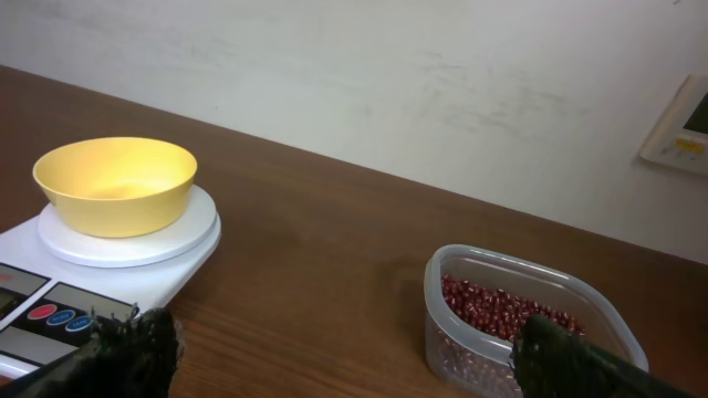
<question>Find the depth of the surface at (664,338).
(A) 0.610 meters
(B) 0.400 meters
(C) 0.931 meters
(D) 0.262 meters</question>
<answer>B</answer>
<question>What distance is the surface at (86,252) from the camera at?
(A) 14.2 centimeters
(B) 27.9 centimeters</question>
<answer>B</answer>
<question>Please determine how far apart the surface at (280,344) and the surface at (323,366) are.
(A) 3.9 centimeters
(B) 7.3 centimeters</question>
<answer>A</answer>
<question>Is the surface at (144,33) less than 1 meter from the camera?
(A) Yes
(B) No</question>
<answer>A</answer>
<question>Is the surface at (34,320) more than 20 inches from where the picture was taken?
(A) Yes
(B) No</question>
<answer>B</answer>
